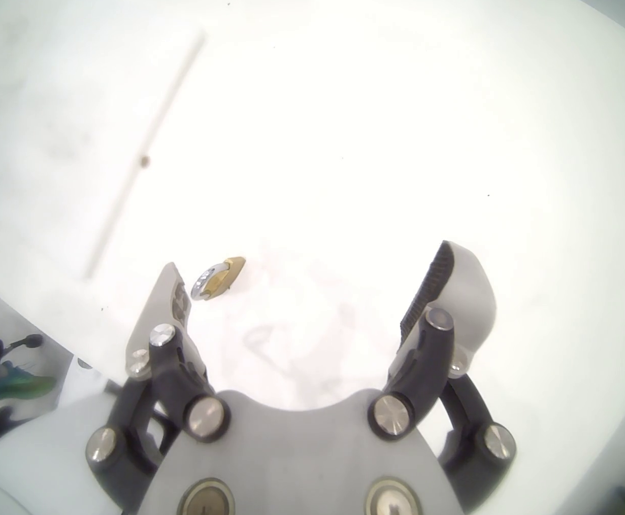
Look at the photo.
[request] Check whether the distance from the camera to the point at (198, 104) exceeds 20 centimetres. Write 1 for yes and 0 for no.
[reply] 1
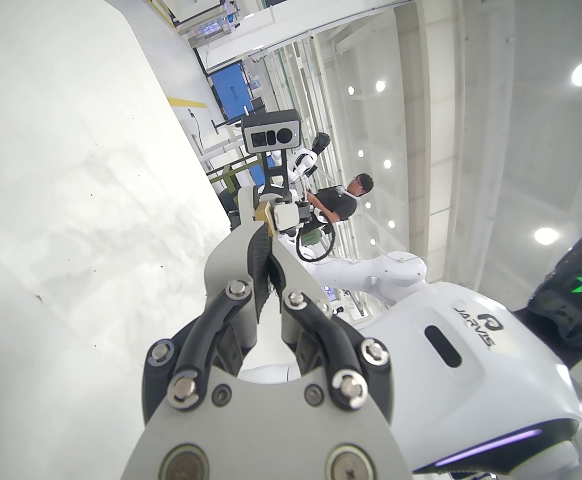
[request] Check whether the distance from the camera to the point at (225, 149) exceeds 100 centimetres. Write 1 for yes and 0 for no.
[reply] 1
